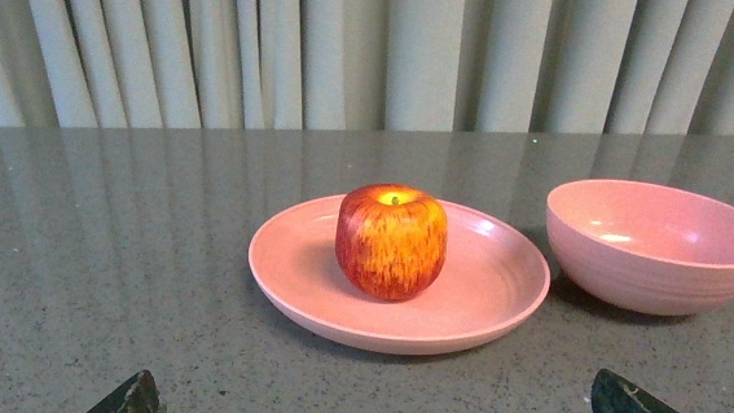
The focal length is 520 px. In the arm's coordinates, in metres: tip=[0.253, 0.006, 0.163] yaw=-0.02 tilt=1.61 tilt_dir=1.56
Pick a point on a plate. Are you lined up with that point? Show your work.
Plate: pixel (475, 302)
Where the gripper would land if lowered straight down: below the image
Gap right in the image ~ 0.096 m
Gap up in the image ~ 0.206 m
Image right, in the arm's axes = (cos(yaw), sin(yaw)) = (cos(-0.02), sin(-0.02)) = (1.000, -0.020)
Image up, in the arm's axes = (-sin(yaw), cos(yaw)) = (0.020, 1.000)
Move = gap right * image right + gap up * image up = 0.096 * (1.000, -0.020) + 0.206 * (0.020, 1.000) = (0.100, 0.204) m
Goal = tip + move = (0.253, 0.006) + (0.100, 0.204) = (0.353, 0.210) m
Distance to move = sqrt(0.100**2 + 0.204**2) = 0.227 m
Lined up (within 0.02 m)? 0.227 >= 0.02, so no
